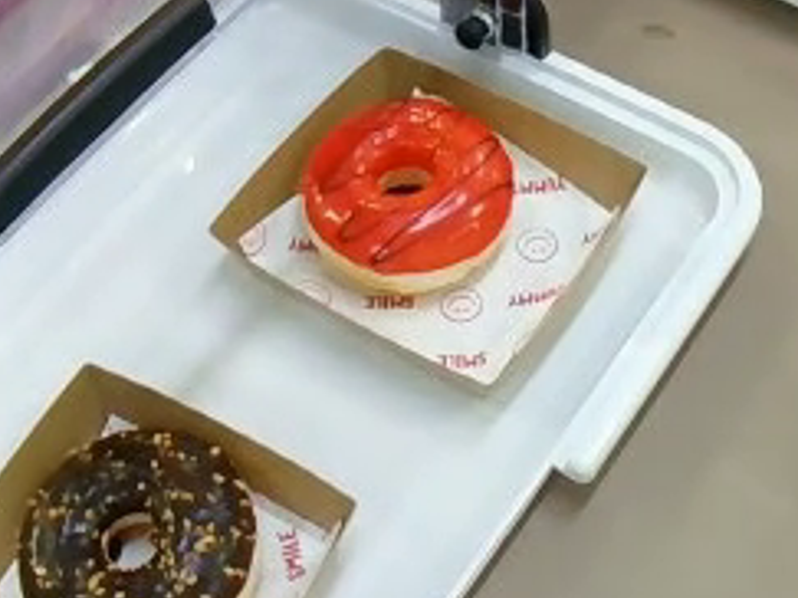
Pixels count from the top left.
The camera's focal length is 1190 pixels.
The side of the image the red-glazed donut @ 412,182 must move toward to reach the chocolate nut donut @ 142,527 is the left.
The way the chocolate nut donut @ 142,527 must go, vertically in the frame, to land at the red-glazed donut @ 412,182 is up.
